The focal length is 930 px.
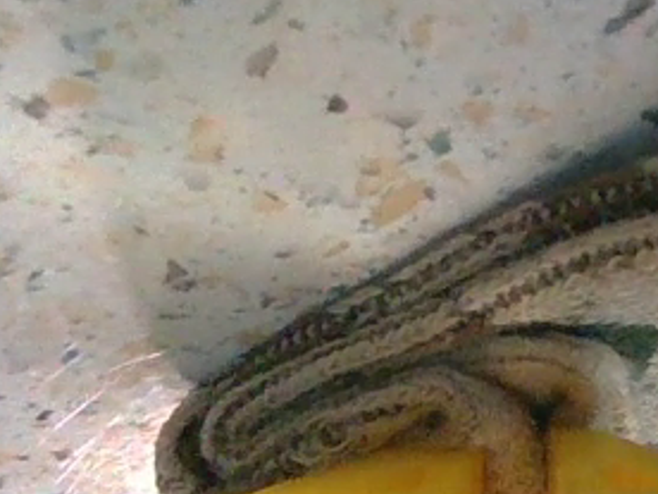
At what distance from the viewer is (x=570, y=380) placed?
90mm

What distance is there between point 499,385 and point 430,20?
4.0 centimetres

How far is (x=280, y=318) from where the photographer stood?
3.43 inches

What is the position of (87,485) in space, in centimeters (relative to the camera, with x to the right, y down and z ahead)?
(-2.4, 2.4, 10.2)

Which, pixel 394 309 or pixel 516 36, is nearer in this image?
pixel 516 36

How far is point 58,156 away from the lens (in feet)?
0.219

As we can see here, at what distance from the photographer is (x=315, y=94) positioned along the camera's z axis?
6.7 centimetres

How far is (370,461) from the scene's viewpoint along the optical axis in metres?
0.084

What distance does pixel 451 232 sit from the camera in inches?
3.26

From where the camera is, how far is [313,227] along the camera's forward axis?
0.078 meters

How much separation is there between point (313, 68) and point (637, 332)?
4.7 cm

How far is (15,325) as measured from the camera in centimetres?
8.0

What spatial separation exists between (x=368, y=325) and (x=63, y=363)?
26mm

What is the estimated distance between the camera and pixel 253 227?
0.077 m

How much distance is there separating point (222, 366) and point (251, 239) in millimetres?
18

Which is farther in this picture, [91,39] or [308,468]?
[308,468]

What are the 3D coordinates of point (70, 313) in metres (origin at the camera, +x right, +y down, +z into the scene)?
(-0.020, 0.005, 0.080)

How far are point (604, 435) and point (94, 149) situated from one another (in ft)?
0.167

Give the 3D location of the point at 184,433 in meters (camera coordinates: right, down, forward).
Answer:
(-0.013, 0.017, 0.092)
